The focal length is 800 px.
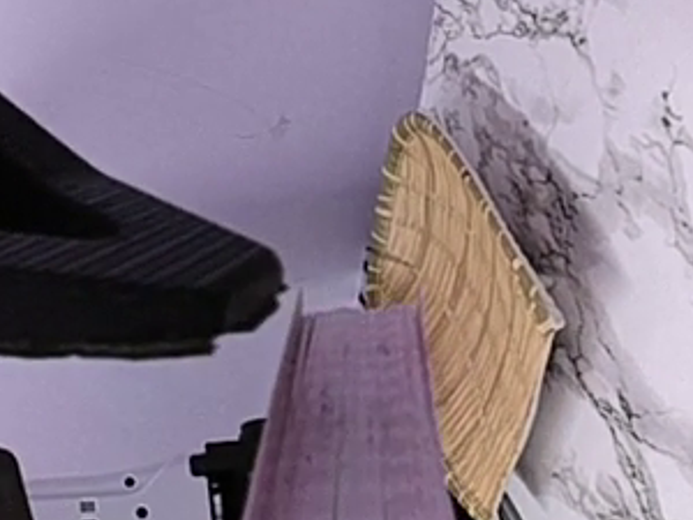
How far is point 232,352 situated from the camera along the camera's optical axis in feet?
2.16

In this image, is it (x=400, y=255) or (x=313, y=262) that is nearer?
(x=400, y=255)

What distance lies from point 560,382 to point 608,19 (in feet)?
0.53

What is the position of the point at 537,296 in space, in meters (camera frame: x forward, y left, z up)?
(0.309, -0.075, -0.015)

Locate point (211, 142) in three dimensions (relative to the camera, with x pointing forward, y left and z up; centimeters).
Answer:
(55.8, 9.6, 8.4)

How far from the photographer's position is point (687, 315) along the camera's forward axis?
0.27m

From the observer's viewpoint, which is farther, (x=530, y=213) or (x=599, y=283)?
(x=530, y=213)

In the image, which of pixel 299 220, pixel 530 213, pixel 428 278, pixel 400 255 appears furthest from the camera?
pixel 299 220

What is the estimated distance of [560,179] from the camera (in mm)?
354

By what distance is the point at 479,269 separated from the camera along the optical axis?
0.38 metres

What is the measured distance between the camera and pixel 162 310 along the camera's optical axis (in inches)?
2.53

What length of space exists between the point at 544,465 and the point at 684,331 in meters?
0.13

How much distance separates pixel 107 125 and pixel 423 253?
244mm

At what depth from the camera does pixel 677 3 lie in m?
0.26

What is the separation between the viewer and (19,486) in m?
0.14

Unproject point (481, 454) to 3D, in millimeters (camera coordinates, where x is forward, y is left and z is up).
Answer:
(371, -65, -93)

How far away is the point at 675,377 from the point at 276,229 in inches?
14.92

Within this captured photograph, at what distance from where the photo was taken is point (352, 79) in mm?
555

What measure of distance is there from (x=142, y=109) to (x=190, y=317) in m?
0.50

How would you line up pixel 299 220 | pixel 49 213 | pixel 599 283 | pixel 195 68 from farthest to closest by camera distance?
pixel 299 220, pixel 195 68, pixel 599 283, pixel 49 213

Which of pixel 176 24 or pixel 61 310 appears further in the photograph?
pixel 176 24

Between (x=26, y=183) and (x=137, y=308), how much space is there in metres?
0.03

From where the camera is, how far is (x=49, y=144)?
0.09 meters
